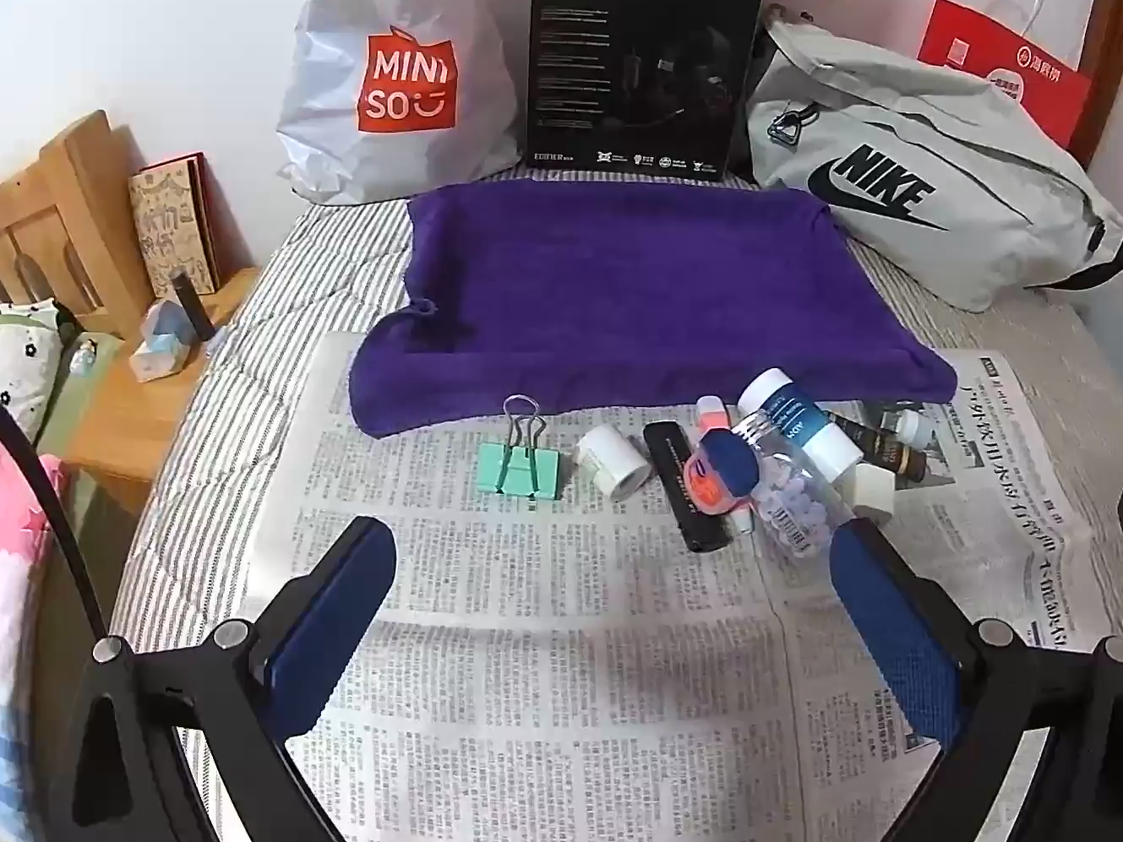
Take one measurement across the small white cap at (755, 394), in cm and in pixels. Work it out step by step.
Real size ≈ 3.5 cm
Opposite edges: (738, 409), (783, 371)
Size in the image = sqrt((783 - 738)^2 + (409 - 371)^2) = 59 px
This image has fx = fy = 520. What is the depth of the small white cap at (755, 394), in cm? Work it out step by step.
Depth = focal length * real size / size in the image = 520 * 3.5 / 59 = 30.8 cm
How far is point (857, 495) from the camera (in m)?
0.255
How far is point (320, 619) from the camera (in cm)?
7.1
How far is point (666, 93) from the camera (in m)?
0.452
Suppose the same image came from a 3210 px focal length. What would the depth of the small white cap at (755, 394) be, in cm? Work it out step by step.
Depth = focal length * real size / size in the image = 3210 * 3.5 / 59 = 190.4 cm
